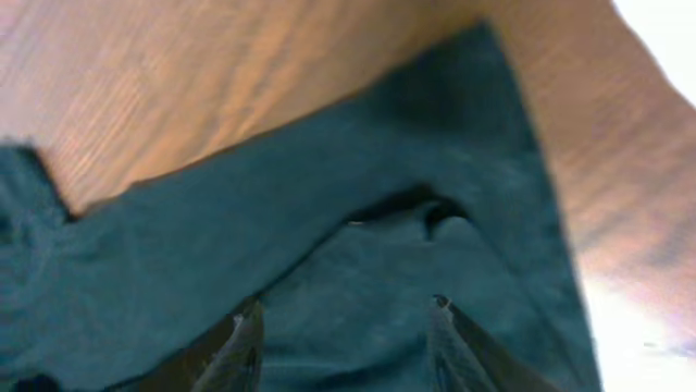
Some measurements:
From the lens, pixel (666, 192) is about 146 mm away.
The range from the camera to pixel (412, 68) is 180 mm.
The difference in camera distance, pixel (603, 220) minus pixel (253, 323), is 72 mm.
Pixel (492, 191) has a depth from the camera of 172 mm.
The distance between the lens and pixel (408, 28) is 178 mm.
